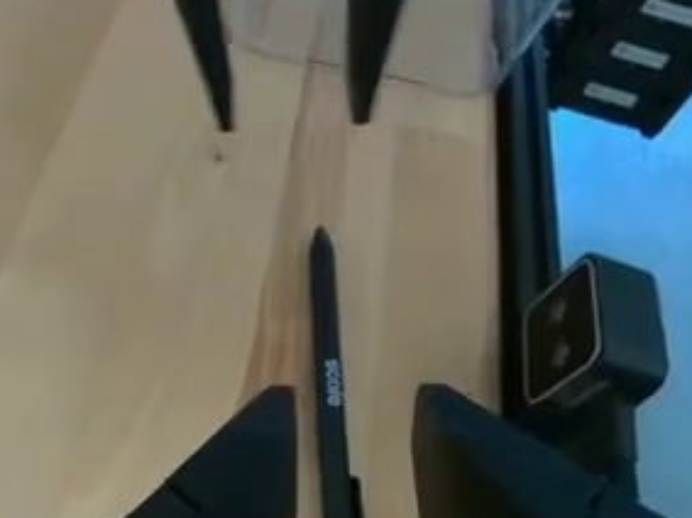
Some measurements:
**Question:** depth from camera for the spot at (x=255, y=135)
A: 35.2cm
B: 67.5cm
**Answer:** A

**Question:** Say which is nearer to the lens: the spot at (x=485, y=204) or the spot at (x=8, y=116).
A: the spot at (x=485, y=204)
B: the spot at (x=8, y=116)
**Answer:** B

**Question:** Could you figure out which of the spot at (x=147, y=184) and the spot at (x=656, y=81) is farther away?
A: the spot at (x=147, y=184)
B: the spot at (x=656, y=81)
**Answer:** B

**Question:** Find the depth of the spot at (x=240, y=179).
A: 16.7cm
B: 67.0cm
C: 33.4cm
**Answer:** C

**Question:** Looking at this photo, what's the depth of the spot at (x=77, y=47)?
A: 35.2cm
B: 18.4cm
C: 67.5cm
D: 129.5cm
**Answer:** A

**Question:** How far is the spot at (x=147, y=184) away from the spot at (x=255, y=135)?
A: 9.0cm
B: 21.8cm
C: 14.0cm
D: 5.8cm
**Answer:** D

